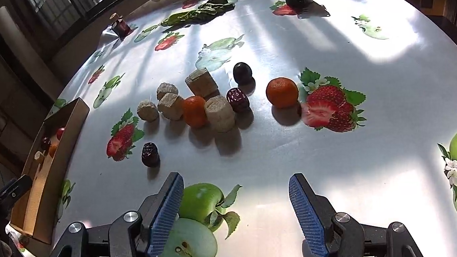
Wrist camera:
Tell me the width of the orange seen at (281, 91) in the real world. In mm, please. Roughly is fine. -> 31 mm
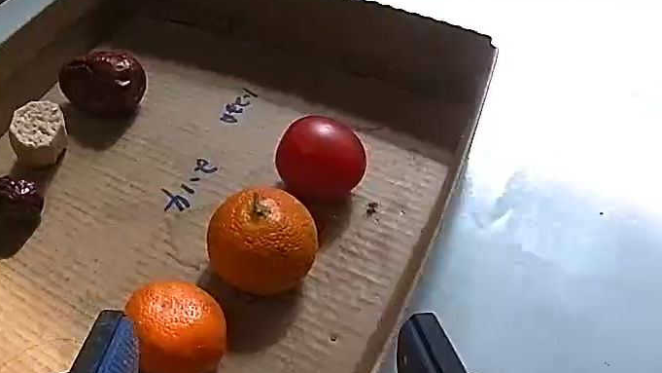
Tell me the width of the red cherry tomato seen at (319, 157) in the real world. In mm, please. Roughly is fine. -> 32 mm
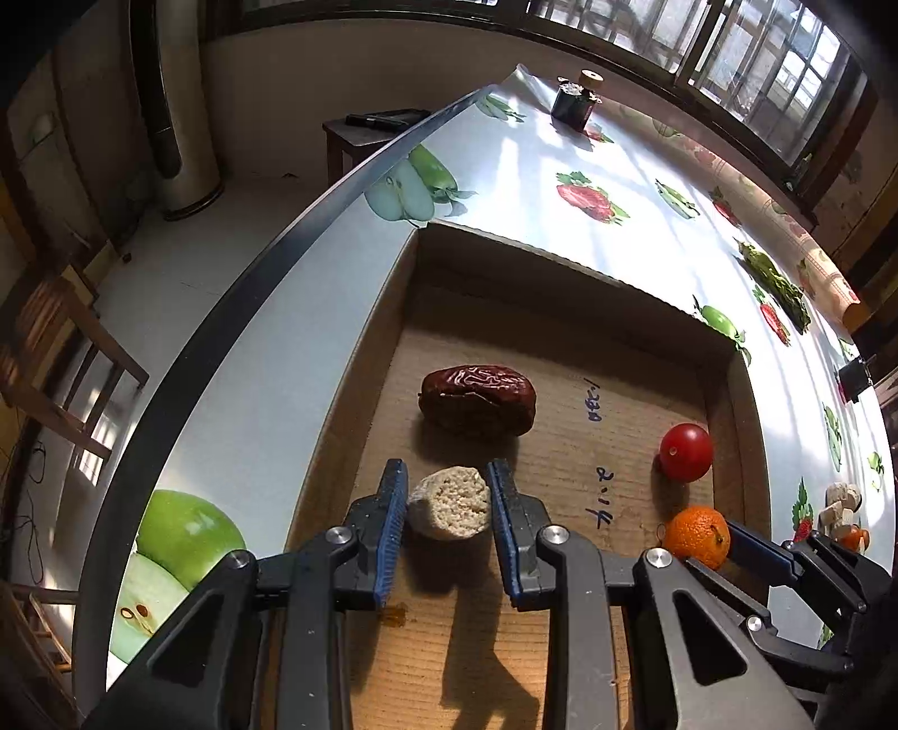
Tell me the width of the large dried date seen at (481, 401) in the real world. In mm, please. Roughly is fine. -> 28 mm
